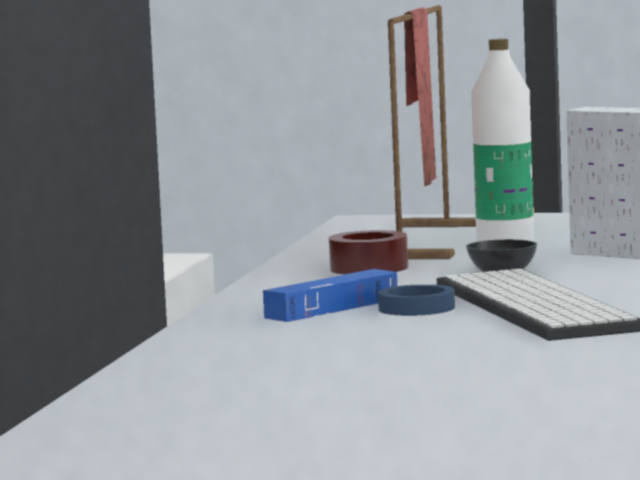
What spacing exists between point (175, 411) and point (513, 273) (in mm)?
823

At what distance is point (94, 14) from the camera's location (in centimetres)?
384.3

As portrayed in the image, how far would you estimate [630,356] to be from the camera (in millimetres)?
2823

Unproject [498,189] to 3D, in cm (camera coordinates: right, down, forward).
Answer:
(27.0, -7.6, 366.7)

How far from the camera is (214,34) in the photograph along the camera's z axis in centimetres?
697.6

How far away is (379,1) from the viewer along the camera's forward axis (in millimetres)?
6607

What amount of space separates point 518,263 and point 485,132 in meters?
0.326

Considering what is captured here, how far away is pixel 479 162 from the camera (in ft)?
12.071

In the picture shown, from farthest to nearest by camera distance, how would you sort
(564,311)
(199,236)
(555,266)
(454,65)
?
(199,236), (454,65), (555,266), (564,311)

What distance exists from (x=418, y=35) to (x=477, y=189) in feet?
0.824

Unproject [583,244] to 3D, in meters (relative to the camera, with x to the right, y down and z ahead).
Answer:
(0.387, 0.007, 3.564)

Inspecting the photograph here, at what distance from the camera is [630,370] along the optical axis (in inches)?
108.08

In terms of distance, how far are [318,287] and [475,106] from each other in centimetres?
61.6

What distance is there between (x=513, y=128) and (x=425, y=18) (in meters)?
0.235

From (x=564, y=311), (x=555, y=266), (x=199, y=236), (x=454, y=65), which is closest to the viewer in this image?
(x=564, y=311)

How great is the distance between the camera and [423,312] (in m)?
3.142

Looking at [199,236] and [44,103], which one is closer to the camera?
[44,103]

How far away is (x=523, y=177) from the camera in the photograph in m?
3.673

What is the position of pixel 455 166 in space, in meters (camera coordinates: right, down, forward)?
(0.365, -0.198, 6.535)

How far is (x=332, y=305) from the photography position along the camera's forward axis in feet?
10.454

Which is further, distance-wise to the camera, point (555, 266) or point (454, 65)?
point (454, 65)

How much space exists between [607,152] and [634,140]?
50 millimetres
